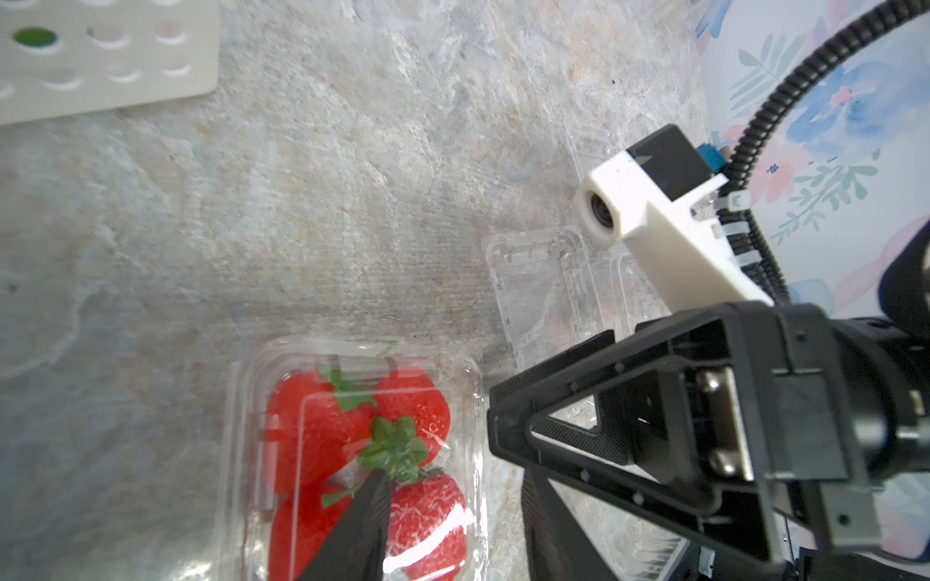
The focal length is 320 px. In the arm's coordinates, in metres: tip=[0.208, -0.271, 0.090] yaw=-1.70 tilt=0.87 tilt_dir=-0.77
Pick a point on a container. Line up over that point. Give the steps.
Container: pixel (315, 392)
Going straight down, the gripper lands at: (396, 449)
Offset right in the picture ≈ -0.031 m
Offset up in the picture ≈ 0.021 m
Picture right, in the arm's axes = (cos(yaw), sin(yaw)) = (cos(-1.70), sin(-1.70)) = (-0.129, -0.992)
Picture up, in the arm's axes = (-sin(yaw), cos(yaw)) = (0.992, -0.129)
Move = offset right × picture right + offset up × picture up = -0.031 × (-0.129, -0.992) + 0.021 × (0.992, -0.129) = (0.025, 0.028) m
Goal = tip + move = (0.208, -0.271) + (0.025, 0.028) = (0.233, -0.243) m
Length of the move = √(0.025² + 0.028²) = 0.038 m
Lined up before the move (within 0.02 m)? 0.038 ≥ 0.02, so no
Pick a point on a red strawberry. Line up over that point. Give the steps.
Red strawberry: pixel (427, 505)
Going straight down, the gripper lands at: (396, 449)
Offset right in the picture ≈ 0.014 m
Offset up in the picture ≈ -0.021 m
Picture right, in the arm's axes = (cos(yaw), sin(yaw)) = (cos(-1.70), sin(-1.70)) = (-0.129, -0.992)
Picture up, in the arm's axes = (-sin(yaw), cos(yaw)) = (0.992, -0.129)
Move = offset right × picture right + offset up × picture up = 0.014 × (-0.129, -0.992) + (-0.021) × (0.992, -0.129) = (-0.023, -0.011) m
Goal = tip + move = (0.208, -0.271) + (-0.023, -0.011) = (0.185, -0.282) m
Length of the move = √((-0.023)² + (-0.011)²) = 0.025 m
Lined up before the move (within 0.02 m)? 0.025 ≥ 0.02, so no
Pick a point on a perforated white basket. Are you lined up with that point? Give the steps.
Perforated white basket: pixel (88, 55)
Going straight down, the gripper lands at: (396, 449)
Offset right in the picture ≈ -0.109 m
Offset up in the picture ≈ 0.132 m
Picture right, in the arm's axes = (cos(yaw), sin(yaw)) = (cos(-1.70), sin(-1.70)) = (-0.129, -0.992)
Picture up, in the arm's axes = (-sin(yaw), cos(yaw)) = (0.992, -0.129)
Move = offset right × picture right + offset up × picture up = -0.109 × (-0.129, -0.992) + 0.132 × (0.992, -0.129) = (0.145, 0.091) m
Goal = tip + move = (0.208, -0.271) + (0.145, 0.091) = (0.353, -0.180) m
Length of the move = √(0.145² + 0.091²) = 0.171 m
Lined up (within 0.02 m)? 0.171 ≥ 0.02, so no
